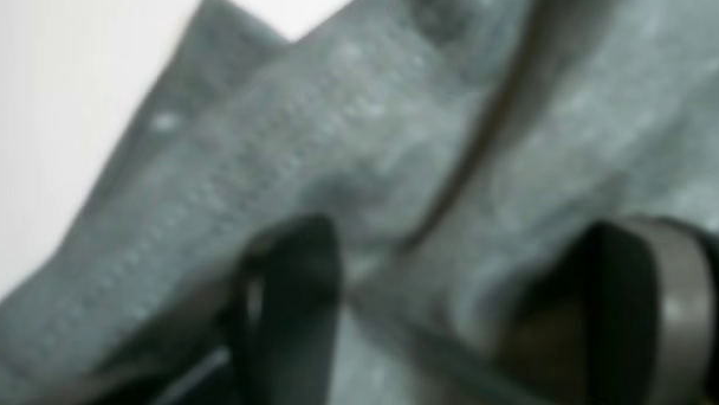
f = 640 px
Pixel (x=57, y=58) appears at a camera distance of 13 centimeters.
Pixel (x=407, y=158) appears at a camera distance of 11 centimeters.
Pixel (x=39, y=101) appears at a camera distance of 13 centimeters.
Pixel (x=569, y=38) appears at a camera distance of 11 centimeters.
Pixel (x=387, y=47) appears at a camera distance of 11 centimeters.
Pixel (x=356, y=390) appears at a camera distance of 11 centimeters.
